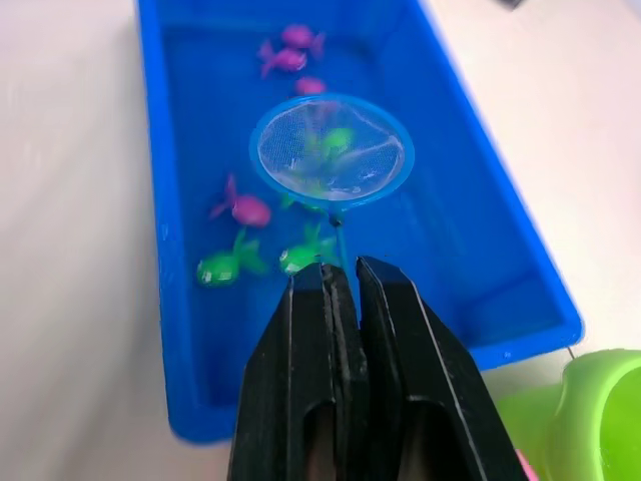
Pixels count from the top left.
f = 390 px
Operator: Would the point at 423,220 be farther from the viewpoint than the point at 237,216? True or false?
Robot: true
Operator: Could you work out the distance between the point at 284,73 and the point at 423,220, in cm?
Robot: 15.2 centimeters
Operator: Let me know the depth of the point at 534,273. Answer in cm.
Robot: 20.9 centimeters
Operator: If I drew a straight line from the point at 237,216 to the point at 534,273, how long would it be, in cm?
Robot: 16.6 centimeters
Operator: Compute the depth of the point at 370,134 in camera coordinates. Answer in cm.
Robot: 19.0 centimeters
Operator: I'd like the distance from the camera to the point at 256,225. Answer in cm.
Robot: 23.1 centimeters
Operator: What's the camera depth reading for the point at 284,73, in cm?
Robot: 29.9 centimeters
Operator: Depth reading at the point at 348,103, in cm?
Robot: 19.5 centimeters
